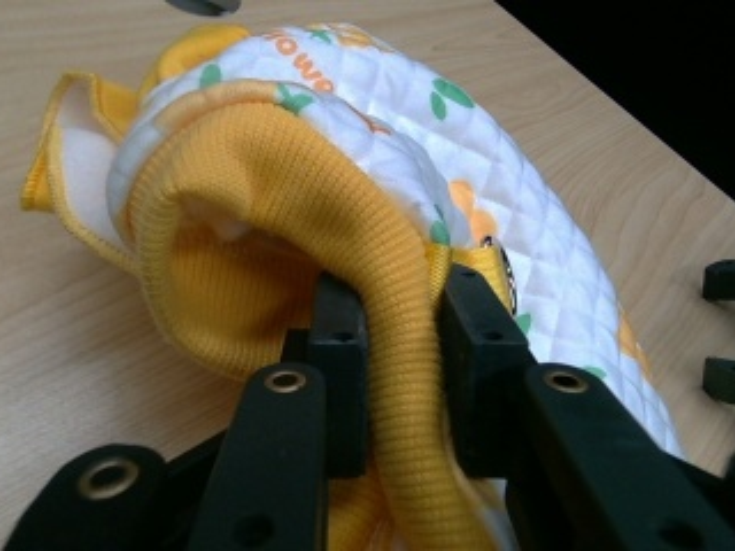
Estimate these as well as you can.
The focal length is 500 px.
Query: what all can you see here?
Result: a quilted cloth item with yellow trim, black gripper jaws, a wood-grain surface and some black parts at the right edge.
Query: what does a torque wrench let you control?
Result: how tightly a bolt is turned
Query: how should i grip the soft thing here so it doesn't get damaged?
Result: gently, without snagging or overstretching it
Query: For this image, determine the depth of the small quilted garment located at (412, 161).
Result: 0.094 metres.
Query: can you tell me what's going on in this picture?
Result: a black gripper is pinching a ribbed yellow edge of a soft, quilted piece of fabric. the fabric is white with orange and green printed shapes, and it's bunched up on a light wood-grain surface. another bit of black equipment pokes in at the right side.
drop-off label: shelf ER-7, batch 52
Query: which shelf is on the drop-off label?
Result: shelf ER-7
